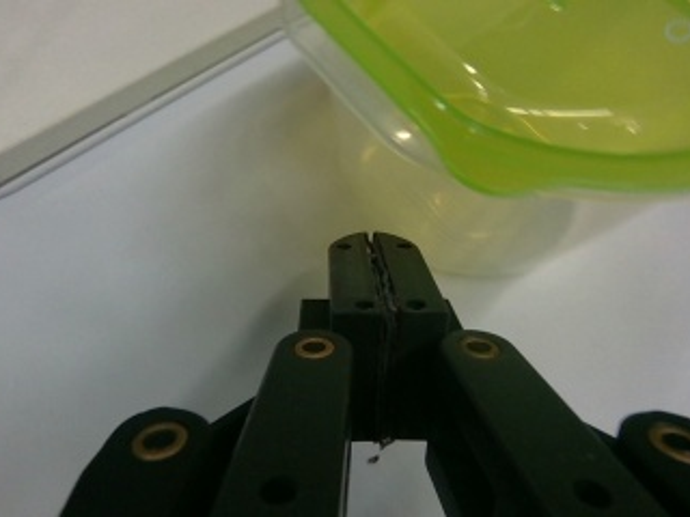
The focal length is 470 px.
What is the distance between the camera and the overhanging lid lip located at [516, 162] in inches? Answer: Approx. 5.0 inches
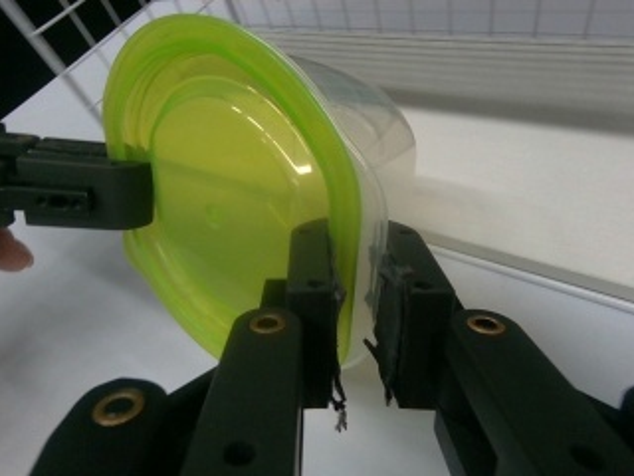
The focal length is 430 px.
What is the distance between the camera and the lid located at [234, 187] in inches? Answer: Approx. 5.2 inches
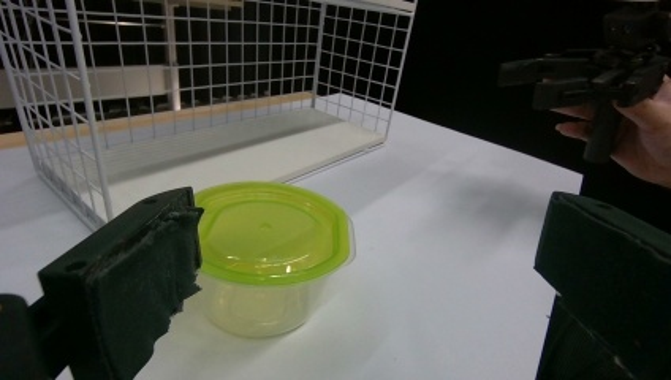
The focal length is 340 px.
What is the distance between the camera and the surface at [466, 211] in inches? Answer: Approx. 15.6 inches
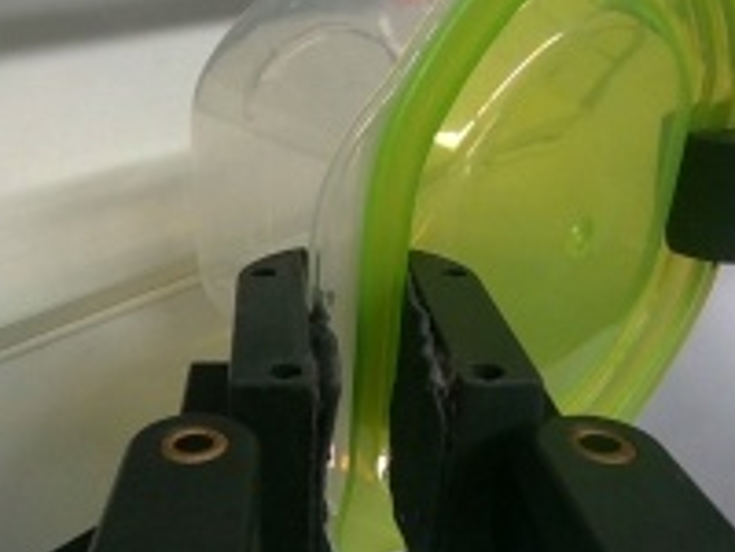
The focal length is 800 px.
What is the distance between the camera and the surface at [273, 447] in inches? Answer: Approx. 3.0 inches
